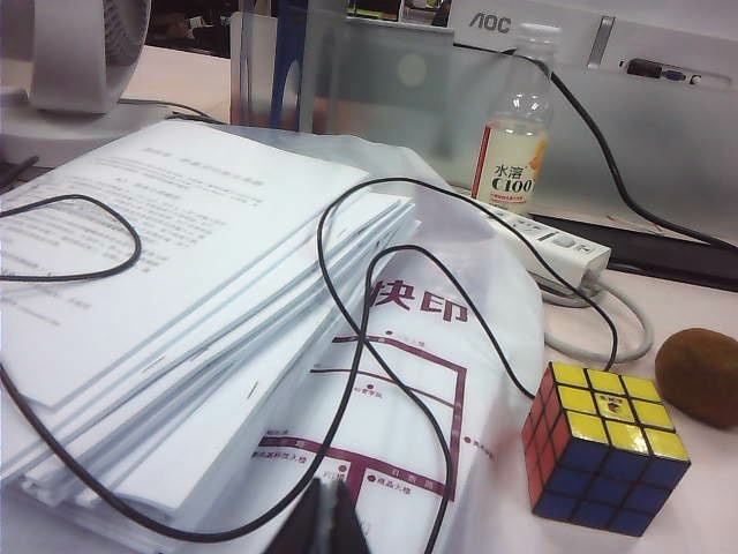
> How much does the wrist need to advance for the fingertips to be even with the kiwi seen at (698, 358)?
roughly 20.5 centimeters
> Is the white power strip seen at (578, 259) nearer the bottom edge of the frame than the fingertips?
no
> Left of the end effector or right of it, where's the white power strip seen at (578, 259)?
right
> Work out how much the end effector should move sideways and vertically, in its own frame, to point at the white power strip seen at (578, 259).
right: 17.1 centimeters / down: 11.7 centimeters
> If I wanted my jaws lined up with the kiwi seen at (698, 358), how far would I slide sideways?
right: 21.0 centimeters
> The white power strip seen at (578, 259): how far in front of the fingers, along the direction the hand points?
roughly 32.5 centimeters
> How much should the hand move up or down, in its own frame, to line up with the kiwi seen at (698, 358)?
down: 12.7 centimeters
